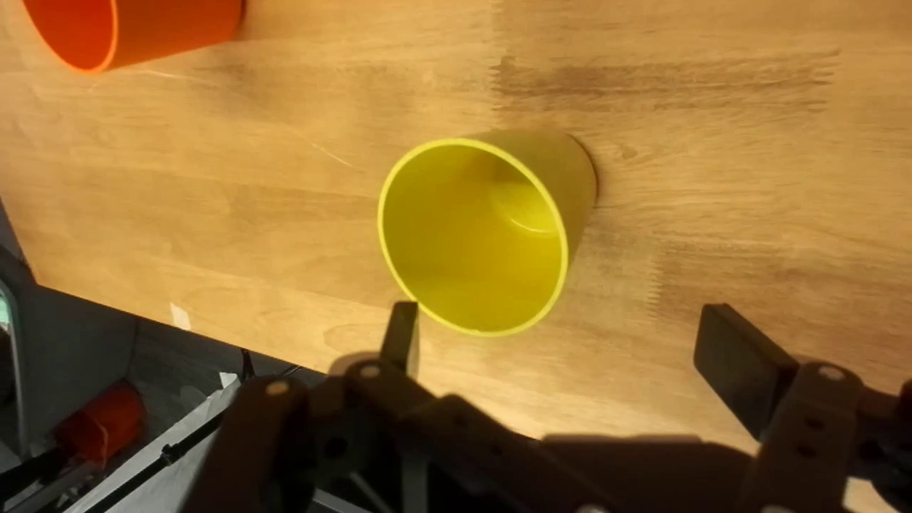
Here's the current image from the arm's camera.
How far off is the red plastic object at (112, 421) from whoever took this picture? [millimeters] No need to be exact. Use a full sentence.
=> The photo places the red plastic object at (112, 421) at a depth of 2062 millimeters.
